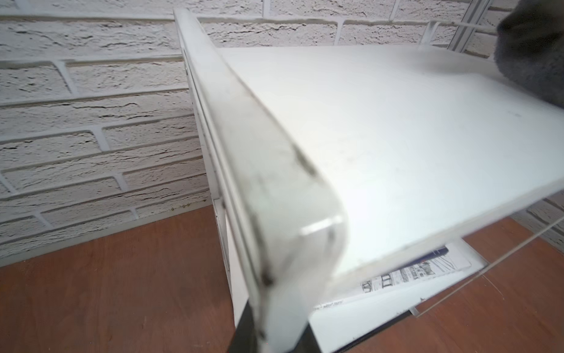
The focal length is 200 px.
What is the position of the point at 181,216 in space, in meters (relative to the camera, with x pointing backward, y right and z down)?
(-0.465, -0.234, 0.088)

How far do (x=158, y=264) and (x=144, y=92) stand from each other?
0.295 metres

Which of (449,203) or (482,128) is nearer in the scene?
(449,203)

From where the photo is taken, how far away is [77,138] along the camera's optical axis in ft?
1.073

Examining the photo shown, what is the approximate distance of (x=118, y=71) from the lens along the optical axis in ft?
1.003

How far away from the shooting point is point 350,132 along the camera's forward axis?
0.084 m

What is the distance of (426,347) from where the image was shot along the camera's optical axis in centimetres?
33.4

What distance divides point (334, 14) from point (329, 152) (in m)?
0.443

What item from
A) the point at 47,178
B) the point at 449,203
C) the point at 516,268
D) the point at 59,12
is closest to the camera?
the point at 449,203

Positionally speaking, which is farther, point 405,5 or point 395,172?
point 405,5

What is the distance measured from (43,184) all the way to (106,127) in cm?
14.8

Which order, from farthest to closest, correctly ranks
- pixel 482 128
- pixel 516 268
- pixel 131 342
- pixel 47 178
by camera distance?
pixel 516 268
pixel 47 178
pixel 131 342
pixel 482 128

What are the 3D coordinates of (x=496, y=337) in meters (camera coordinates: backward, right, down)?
(-0.358, 0.368, 0.259)

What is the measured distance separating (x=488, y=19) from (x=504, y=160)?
745 mm

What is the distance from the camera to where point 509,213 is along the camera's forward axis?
7.0cm

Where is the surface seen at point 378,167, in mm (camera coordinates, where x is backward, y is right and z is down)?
(-71, 33, -3)

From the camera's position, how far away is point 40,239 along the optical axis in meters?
0.385

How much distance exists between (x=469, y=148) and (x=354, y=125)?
4.7 cm

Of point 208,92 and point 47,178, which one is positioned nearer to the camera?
point 208,92

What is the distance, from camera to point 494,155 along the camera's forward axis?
0.280 feet

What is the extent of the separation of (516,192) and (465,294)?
484 millimetres

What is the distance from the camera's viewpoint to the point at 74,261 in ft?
1.222

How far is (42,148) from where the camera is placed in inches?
12.24
